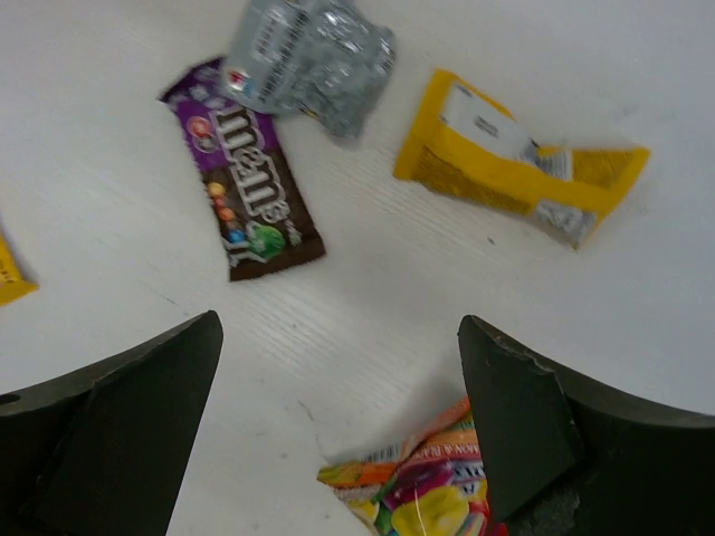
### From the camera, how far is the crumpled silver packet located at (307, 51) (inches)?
I'd estimate 9.7 inches.

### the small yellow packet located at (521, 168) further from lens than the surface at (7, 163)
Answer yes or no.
No.

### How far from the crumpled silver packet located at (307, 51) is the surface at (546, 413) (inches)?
Around 9.2 inches, point to point.

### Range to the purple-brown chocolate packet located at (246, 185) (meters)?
About 0.260 meters from the camera.

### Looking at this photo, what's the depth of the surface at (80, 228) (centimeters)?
Roughly 28.6 centimeters.

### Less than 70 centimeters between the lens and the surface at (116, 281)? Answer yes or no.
Yes.

